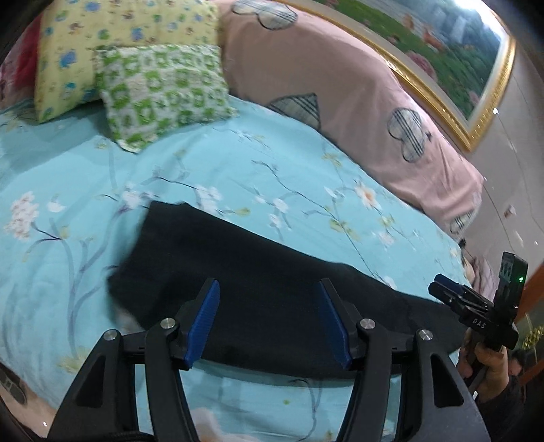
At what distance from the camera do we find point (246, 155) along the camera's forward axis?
39.8 centimetres

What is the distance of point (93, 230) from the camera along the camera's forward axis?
0.164m

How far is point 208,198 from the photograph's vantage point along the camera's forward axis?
28.0cm

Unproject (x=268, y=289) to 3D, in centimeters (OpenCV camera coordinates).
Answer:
(0.2, 5.9, 19.9)

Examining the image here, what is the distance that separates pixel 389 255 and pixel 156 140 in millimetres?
523

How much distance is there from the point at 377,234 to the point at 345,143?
1.016 feet

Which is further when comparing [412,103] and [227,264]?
[412,103]

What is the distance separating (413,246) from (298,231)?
0.389m

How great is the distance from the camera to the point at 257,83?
50.5 cm

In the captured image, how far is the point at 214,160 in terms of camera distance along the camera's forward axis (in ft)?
1.122

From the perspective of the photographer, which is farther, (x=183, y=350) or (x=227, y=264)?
(x=227, y=264)

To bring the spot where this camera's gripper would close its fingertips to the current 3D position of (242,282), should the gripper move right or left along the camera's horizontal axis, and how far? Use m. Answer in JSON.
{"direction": "left", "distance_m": 0.022}

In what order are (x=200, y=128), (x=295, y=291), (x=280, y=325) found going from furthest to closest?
(x=200, y=128), (x=295, y=291), (x=280, y=325)

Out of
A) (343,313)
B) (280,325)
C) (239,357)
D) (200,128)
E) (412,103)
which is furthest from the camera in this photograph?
(412,103)

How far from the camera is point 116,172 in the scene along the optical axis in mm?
227

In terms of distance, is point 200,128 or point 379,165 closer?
point 200,128

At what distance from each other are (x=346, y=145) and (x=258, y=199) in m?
0.426

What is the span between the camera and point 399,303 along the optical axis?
0.915 feet

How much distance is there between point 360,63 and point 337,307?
2.121 feet

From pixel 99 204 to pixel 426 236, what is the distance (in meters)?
0.823

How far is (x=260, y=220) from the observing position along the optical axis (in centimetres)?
29.8

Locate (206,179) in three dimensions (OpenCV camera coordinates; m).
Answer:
(-0.092, -0.076, 0.304)

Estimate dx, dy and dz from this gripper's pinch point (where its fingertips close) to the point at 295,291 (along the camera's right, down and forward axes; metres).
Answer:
(0.030, 0.030, 0.082)

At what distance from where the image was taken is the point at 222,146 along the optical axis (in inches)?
15.16

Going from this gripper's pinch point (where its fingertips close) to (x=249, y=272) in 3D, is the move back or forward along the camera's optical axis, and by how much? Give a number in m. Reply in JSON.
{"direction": "forward", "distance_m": 0.069}

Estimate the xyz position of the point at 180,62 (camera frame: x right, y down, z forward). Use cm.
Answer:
(-17.9, -34.3, 30.2)

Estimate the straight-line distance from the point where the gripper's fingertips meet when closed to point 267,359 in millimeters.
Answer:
80
